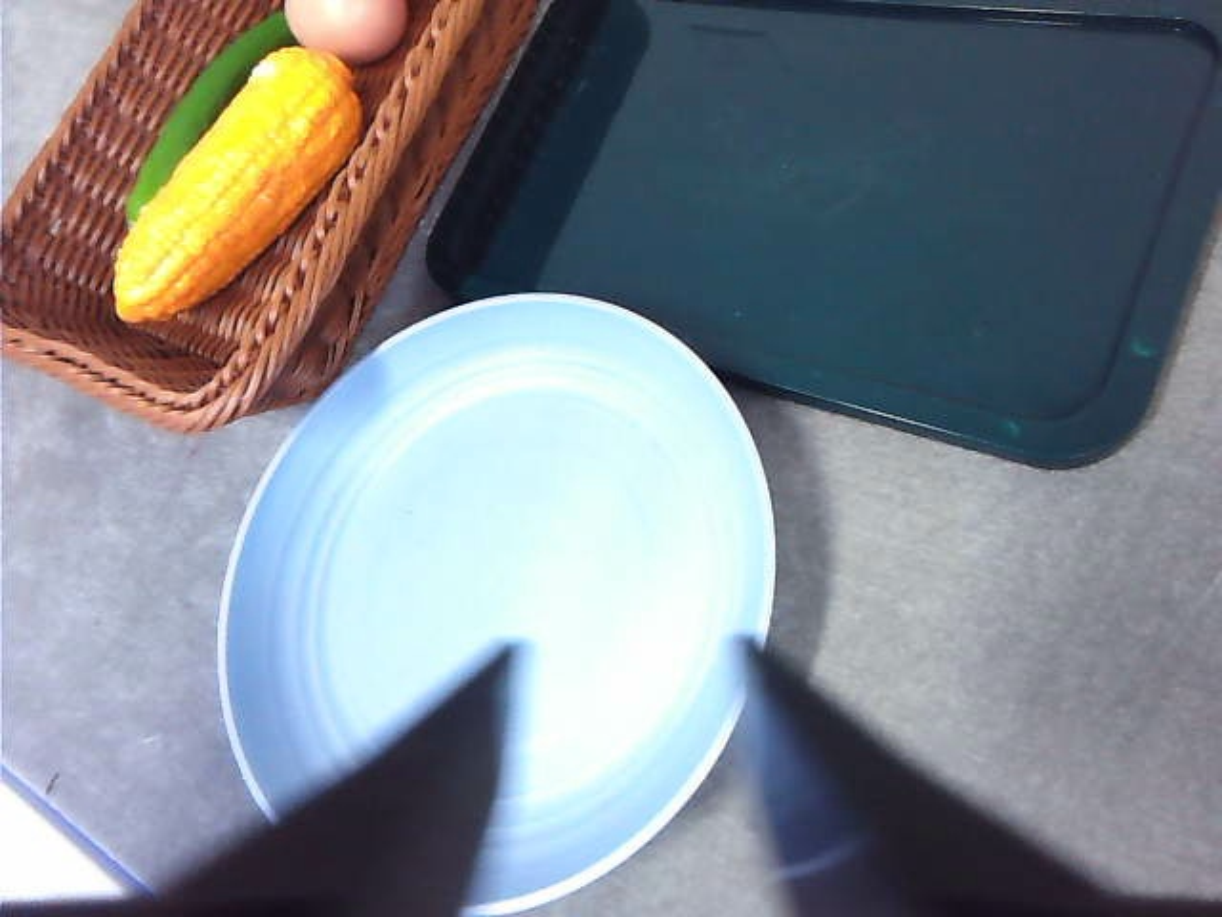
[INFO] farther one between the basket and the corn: the corn
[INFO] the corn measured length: 14 centimetres
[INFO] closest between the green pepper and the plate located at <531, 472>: the plate
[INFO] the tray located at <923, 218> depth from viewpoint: 29 centimetres
